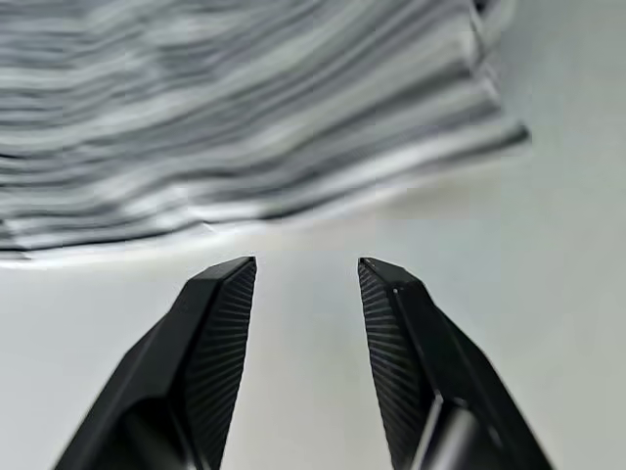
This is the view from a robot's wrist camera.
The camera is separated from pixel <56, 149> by 16.7 centimeters.
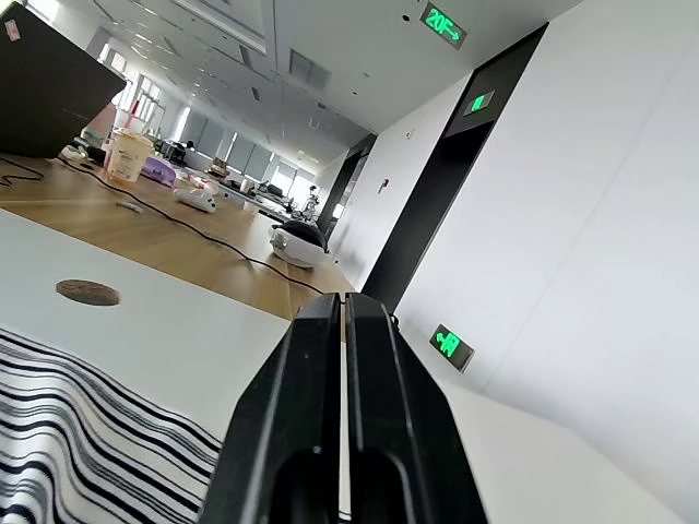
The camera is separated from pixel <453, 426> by 6.0 centimeters.
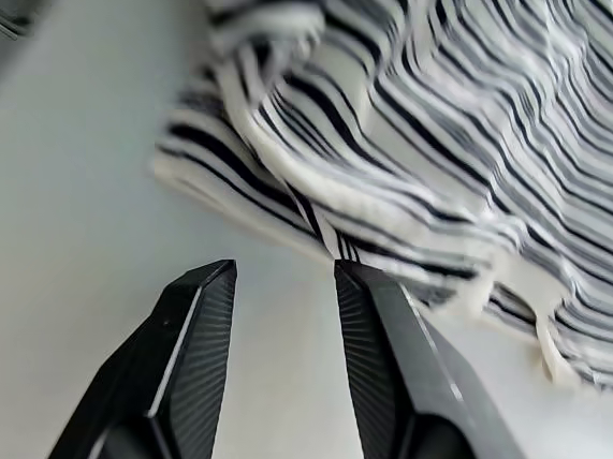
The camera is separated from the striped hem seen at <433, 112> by 12.3 centimeters.
